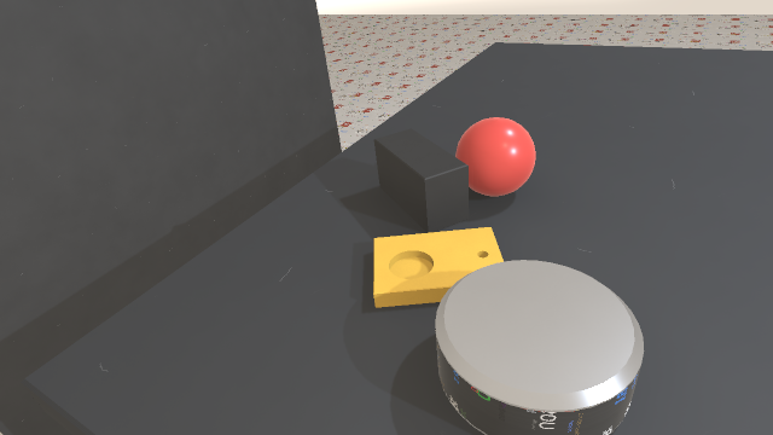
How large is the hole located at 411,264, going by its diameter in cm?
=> Approximately 2.7 cm.
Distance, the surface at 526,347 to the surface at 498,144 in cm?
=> Approximately 16.3 cm.
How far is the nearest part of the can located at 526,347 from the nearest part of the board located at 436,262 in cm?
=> Approximately 0.8 cm.
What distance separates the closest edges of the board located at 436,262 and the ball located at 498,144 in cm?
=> Approximately 3.7 cm.
